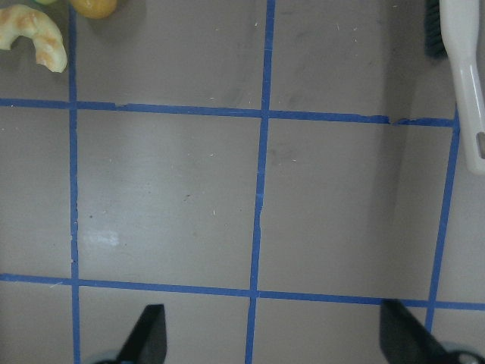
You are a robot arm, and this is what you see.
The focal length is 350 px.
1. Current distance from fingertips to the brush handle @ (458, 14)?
The fingertips are 37.7 cm from the brush handle @ (458, 14).
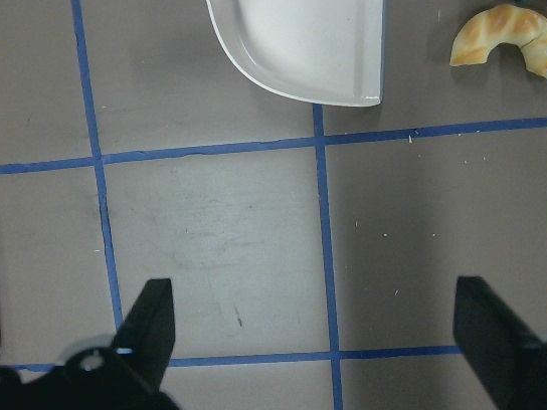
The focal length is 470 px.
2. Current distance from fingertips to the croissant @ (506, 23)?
The fingertips are 37.6 cm from the croissant @ (506, 23).
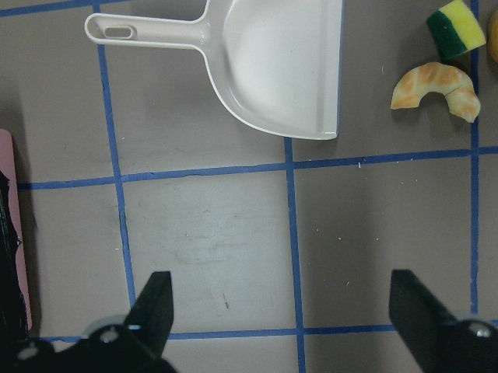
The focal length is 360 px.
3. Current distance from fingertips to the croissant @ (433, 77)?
The fingertips are 37.9 cm from the croissant @ (433, 77).
